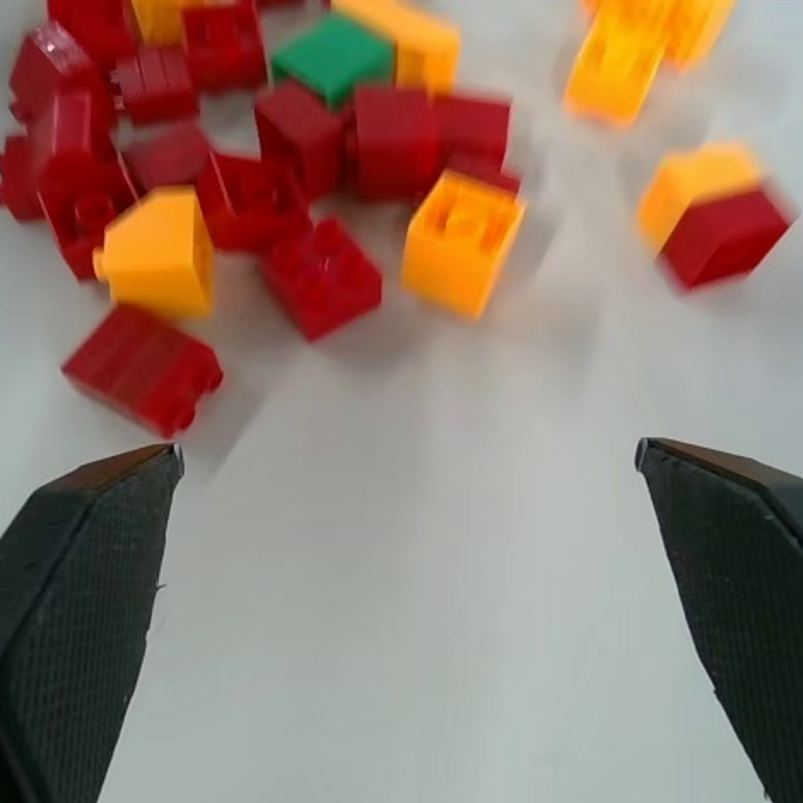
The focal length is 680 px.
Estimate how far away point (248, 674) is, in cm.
18.3
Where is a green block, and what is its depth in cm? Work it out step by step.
Position in the image: (340, 55)
Endpoints: (294, 40), (376, 81)
Size in pixels = sqrt((376 - 294)^2 + (81 - 40)^2) = 92 px
Physical size: about 3.6 cm
Distance from the camera = focal length * physical size / size in pixels = 680 * 3.6 / 92 = 26.6 cm
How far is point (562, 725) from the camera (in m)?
0.18
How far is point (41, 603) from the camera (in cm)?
6.1
